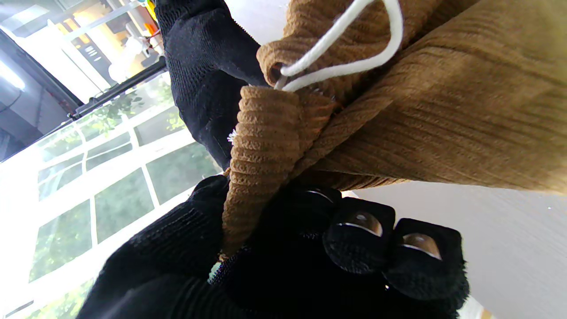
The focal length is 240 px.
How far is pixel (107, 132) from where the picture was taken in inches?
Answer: 38
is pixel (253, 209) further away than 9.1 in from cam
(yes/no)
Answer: no
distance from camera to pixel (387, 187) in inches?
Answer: 17
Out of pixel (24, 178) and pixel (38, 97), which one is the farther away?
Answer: pixel (38, 97)
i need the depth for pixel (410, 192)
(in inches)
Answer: 15
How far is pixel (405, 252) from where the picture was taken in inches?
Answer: 3
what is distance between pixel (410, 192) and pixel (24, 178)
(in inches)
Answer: 48
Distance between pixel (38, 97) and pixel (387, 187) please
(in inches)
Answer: 184
